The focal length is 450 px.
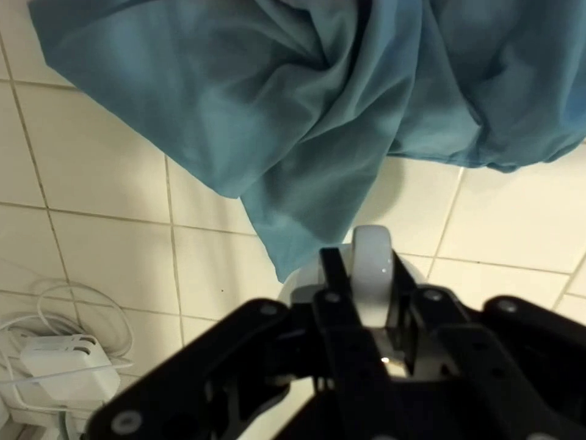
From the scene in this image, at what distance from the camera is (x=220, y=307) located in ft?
1.41

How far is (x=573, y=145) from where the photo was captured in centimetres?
25.9

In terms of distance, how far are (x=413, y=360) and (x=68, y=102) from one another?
31.2cm

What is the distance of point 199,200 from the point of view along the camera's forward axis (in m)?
0.36

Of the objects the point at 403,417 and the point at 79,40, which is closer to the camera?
the point at 403,417

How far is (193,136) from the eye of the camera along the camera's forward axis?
29.3cm

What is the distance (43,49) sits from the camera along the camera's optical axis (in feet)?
0.91

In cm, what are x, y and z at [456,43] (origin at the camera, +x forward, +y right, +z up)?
(25.9, 9.3, 10.0)

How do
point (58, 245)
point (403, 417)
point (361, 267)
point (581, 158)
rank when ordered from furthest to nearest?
point (58, 245)
point (581, 158)
point (361, 267)
point (403, 417)

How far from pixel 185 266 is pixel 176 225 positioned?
4.5 centimetres

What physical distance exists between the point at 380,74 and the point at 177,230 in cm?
21.7

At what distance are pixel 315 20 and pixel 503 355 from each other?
185 millimetres

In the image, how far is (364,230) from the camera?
0.16m

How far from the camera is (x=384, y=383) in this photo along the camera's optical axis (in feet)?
0.28

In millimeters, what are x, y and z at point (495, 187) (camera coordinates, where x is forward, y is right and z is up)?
(332, 148, 23)

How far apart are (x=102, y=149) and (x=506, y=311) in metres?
0.32

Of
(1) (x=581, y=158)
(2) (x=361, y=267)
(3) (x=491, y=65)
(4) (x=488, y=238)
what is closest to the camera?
(2) (x=361, y=267)

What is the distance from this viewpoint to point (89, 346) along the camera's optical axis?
0.45m

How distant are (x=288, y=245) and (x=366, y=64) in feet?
0.54

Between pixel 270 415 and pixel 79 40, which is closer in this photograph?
pixel 79 40

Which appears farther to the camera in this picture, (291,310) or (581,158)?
(581,158)

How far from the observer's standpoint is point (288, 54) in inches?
10.00

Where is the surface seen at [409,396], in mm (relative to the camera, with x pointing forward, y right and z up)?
(91, 24, -36)
